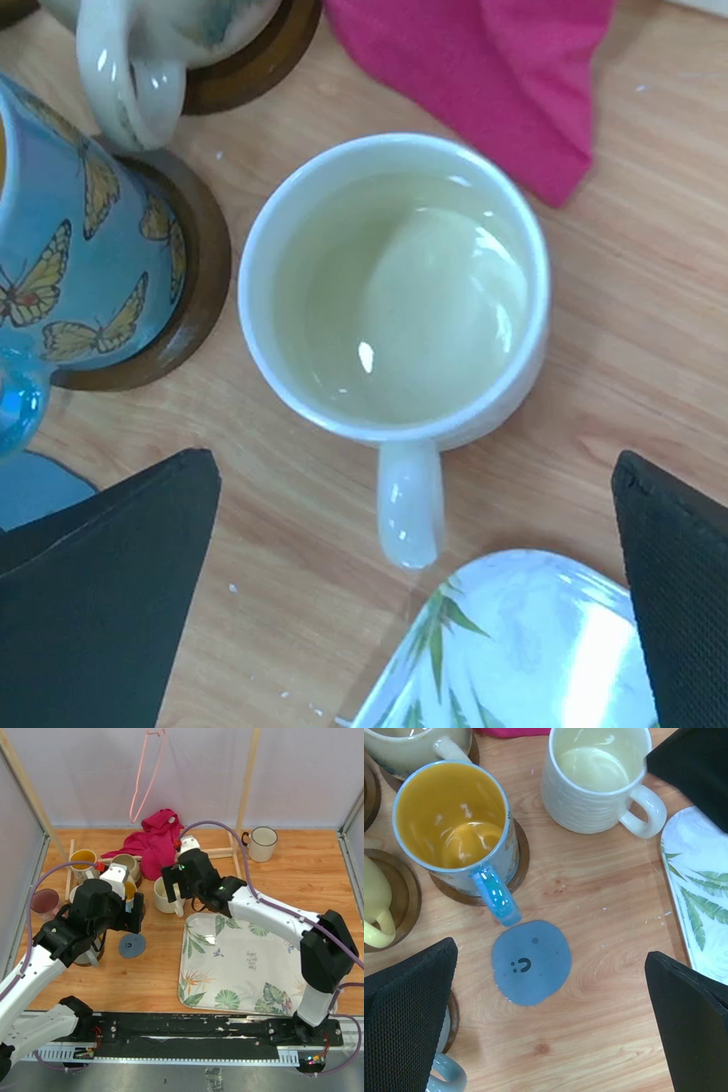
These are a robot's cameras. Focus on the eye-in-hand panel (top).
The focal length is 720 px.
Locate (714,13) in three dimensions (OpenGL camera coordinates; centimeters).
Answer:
(14.8, 14.8, -28.9)

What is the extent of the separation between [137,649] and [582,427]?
0.684ft

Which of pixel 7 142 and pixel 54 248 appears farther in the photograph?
pixel 54 248

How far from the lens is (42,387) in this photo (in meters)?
0.285

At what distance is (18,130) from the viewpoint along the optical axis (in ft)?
0.647

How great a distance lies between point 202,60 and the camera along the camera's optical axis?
0.275 m

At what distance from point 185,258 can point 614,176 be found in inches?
7.08

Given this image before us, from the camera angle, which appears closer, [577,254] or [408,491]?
[408,491]

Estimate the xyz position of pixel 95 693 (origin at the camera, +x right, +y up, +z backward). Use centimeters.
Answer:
(-3.7, -4.6, -10.2)

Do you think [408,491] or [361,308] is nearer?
[408,491]

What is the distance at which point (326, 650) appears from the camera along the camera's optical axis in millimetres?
290

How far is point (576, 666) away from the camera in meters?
0.269

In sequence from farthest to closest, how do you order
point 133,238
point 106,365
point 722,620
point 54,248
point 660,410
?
point 106,365
point 660,410
point 133,238
point 54,248
point 722,620

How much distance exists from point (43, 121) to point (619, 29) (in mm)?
228

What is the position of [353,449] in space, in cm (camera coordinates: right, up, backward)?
(-0.4, -3.5, -29.7)

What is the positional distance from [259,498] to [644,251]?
188mm

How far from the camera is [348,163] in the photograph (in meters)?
0.216

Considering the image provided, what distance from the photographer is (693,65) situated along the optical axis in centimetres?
28.9

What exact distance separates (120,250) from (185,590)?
14.6cm

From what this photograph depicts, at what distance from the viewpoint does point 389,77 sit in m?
0.302

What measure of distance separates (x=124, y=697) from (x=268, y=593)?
7.50 inches

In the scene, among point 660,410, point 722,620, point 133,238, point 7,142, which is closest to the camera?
point 722,620

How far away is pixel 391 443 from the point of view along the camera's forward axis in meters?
0.212
